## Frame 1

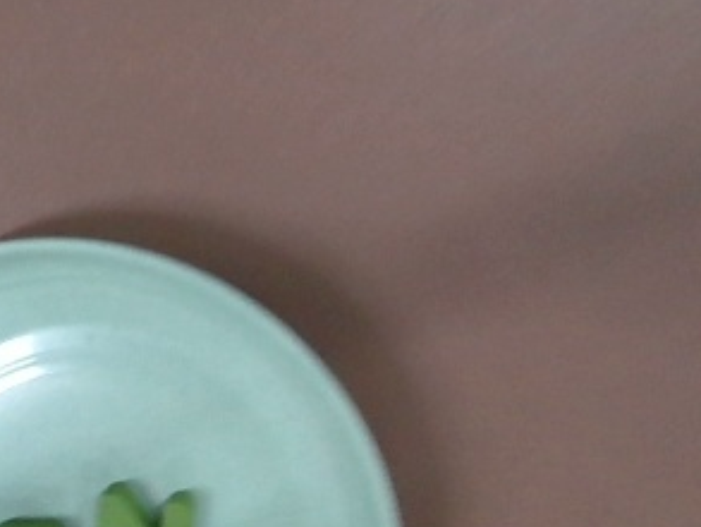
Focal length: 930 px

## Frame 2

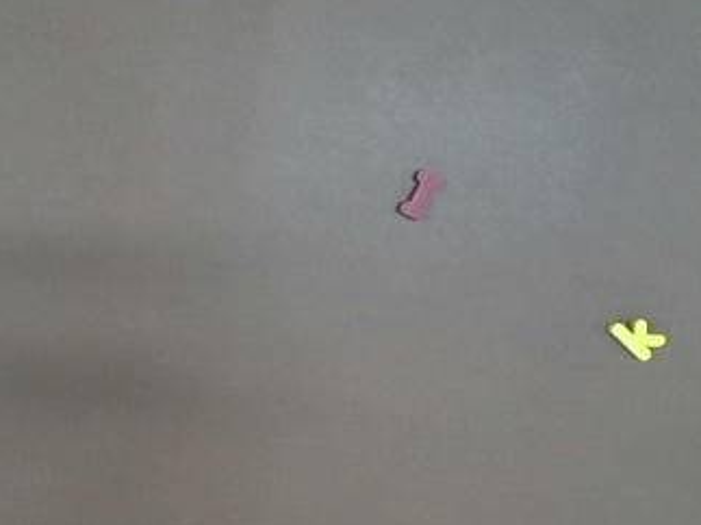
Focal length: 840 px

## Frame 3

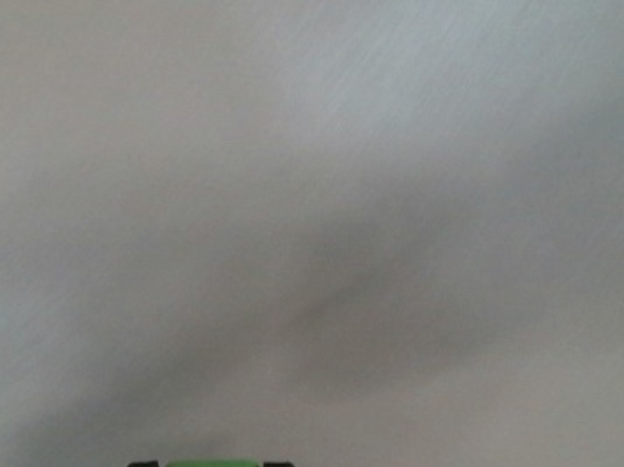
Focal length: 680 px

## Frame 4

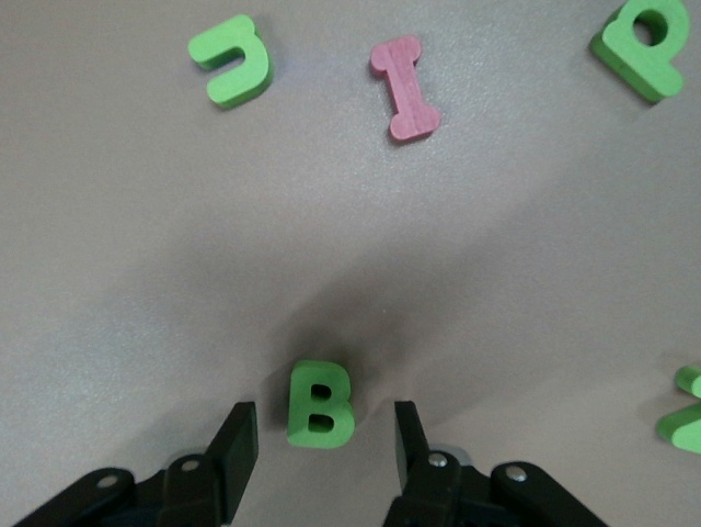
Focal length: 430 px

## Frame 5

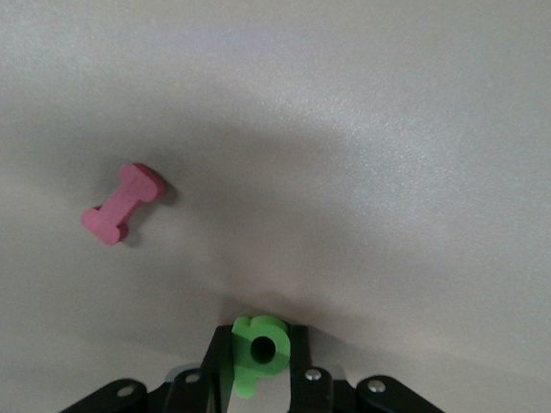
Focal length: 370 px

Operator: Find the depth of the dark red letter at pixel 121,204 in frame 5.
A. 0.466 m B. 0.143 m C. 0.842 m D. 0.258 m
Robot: B. 0.143 m
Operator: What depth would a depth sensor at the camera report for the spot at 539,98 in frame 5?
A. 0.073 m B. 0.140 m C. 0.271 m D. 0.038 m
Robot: B. 0.140 m
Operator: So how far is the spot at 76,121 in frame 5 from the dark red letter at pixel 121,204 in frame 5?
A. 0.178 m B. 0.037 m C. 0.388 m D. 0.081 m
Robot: B. 0.037 m
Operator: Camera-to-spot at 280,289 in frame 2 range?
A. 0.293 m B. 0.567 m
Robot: B. 0.567 m
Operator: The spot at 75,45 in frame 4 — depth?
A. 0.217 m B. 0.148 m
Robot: B. 0.148 m
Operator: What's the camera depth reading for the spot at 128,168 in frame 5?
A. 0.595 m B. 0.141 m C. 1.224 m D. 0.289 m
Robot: B. 0.141 m
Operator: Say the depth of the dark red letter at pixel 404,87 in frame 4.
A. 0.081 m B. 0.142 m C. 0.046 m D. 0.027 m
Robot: B. 0.142 m
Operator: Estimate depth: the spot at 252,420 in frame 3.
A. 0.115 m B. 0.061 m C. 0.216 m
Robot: C. 0.216 m
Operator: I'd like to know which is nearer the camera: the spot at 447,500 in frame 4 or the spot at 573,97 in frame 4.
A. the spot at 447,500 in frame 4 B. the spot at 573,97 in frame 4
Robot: A. the spot at 447,500 in frame 4
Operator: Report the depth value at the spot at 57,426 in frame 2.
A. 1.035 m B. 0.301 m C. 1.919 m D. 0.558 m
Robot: D. 0.558 m
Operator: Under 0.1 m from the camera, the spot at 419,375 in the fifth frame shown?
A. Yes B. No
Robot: B. No
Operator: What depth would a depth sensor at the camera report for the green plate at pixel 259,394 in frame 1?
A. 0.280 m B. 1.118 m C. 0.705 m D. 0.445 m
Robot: A. 0.280 m
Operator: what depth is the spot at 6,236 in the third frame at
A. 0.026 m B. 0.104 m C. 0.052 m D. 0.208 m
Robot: D. 0.208 m
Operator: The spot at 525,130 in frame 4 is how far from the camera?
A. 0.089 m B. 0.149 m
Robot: B. 0.149 m
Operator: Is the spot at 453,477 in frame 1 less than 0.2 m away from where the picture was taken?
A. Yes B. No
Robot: B. No
